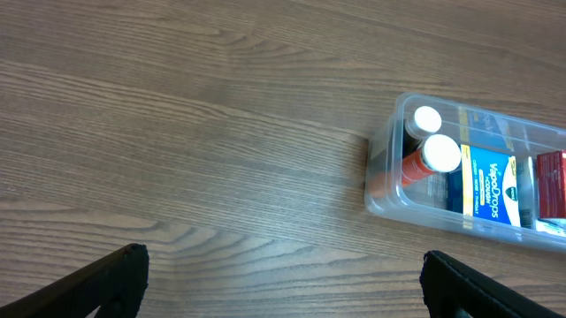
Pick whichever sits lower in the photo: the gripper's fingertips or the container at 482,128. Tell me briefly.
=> In the photo, the gripper's fingertips appear lower than the container at 482,128.
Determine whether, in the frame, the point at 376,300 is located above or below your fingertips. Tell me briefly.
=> In the frame, the point at 376,300 is below the fingertips.
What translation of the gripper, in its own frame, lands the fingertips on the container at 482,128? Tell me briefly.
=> It's 24.1 centimeters right, 4.6 centimeters down and 25.8 centimeters forward.
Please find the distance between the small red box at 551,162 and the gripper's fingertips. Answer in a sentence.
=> From the fingertips, the distance to the small red box at 551,162 comes to 42.4 centimeters.
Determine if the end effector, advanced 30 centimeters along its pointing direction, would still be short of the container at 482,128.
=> no
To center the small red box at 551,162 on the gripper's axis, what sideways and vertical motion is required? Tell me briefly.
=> You'd move 33.3 centimeters right and 8.6 centimeters down.
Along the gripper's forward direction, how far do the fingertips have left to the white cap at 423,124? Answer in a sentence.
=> The fingertips would draw even with the white cap at 423,124 after a forward move of 20.3 centimeters.
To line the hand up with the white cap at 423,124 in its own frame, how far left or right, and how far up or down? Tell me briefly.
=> You'd move 13.9 centimeters right and 2.2 centimeters down.
